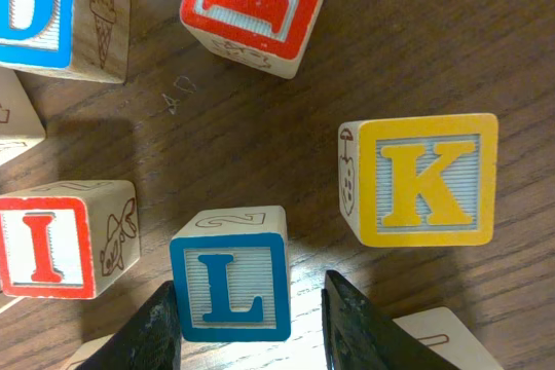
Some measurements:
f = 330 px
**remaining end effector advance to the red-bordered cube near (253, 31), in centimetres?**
1.2 cm

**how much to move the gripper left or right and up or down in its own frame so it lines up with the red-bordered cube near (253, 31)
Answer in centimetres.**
right by 0.3 cm / up by 7.1 cm

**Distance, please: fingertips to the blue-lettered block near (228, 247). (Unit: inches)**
0.9 in

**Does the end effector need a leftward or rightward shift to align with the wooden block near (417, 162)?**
right

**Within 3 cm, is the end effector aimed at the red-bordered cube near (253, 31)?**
no

